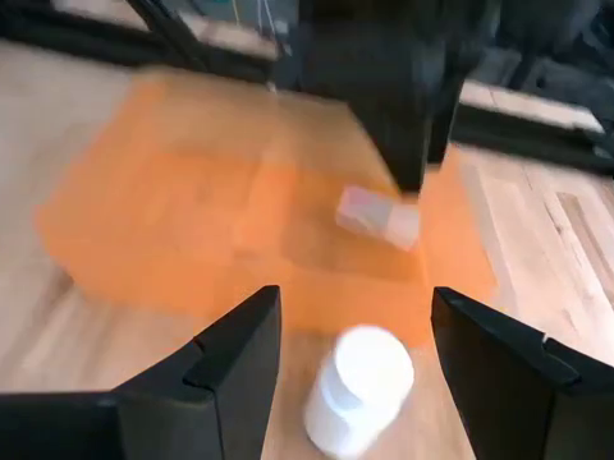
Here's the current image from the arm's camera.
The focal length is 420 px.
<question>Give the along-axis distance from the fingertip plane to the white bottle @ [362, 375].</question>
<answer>Roughly 5.1 cm.</answer>
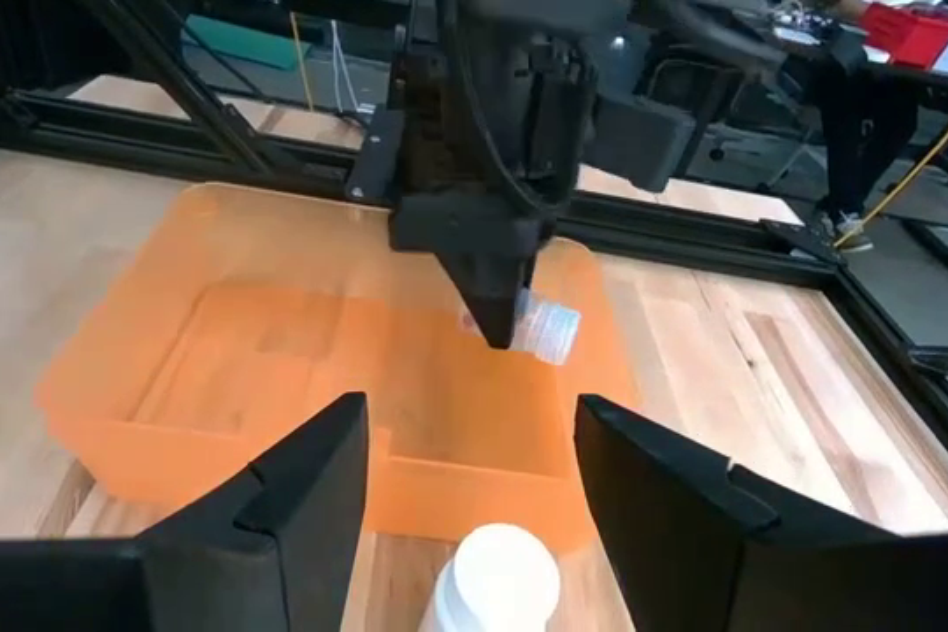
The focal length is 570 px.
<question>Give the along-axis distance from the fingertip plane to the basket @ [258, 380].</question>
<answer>Roughly 19.4 cm.</answer>
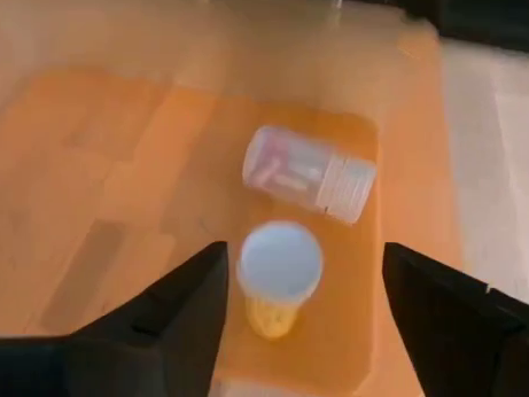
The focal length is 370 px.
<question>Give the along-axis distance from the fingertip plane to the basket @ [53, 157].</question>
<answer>Roughly 10.9 cm.</answer>
